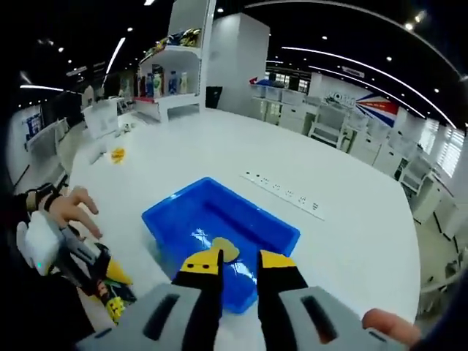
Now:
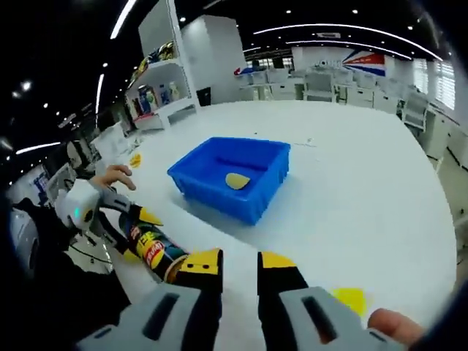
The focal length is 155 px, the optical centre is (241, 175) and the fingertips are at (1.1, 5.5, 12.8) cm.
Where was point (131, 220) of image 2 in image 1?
[98, 274]
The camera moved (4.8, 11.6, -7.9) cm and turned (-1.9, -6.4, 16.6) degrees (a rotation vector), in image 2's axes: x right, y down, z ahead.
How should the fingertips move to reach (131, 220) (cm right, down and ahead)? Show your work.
Same point in image 1: (98, 274)
Lens distortion: too large to triangulate
Depth by eye ≈ 22.6 cm
Right of the camera ≈ -20.5 cm
Down from the camera ≈ 8.3 cm
From the fingertips = (right, down, depth) - fingertips = (-20.5, 8.3, 22.6) - (1.1, 5.5, 12.8) = (-21.6, 2.8, 9.8) cm
Would closing now pinch that exact spot? no
